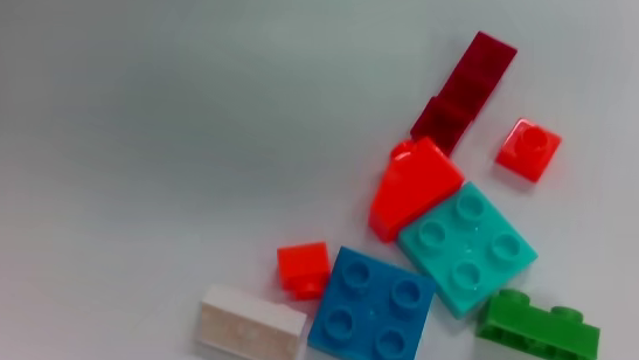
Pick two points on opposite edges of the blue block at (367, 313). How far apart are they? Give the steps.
Real span ≈ 3.0 cm
Endpoints: (323, 297), (420, 333)
Apparent span = √((420 − 323)² + (333 − 297)²) = 103 px
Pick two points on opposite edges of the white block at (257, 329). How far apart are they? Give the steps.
Real span ≈ 3.1 cm
Endpoints: (200, 309), (299, 345)
Apparent span = √((299 − 200)² + (345 − 309)²) = 105 px
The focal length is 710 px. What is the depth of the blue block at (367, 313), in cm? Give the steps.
Depth = focal length × real span ÷ apparent span = 710 × 3.0 ÷ 103 = 20.7 cm
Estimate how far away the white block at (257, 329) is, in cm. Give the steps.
Depth = focal length × real span ÷ apparent span = 710 × 3.1 ÷ 105 = 21.0 cm
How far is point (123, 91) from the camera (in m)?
0.266
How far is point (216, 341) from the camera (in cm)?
21.1
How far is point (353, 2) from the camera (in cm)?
28.1
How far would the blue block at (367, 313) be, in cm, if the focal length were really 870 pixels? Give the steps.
Depth = focal length × real span ÷ apparent span = 870 × 3.0 ÷ 103 = 25.3 cm
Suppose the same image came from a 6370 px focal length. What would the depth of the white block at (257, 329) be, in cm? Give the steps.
Depth = focal length × real span ÷ apparent span = 6370 × 3.1 ÷ 105 = 188.1 cm
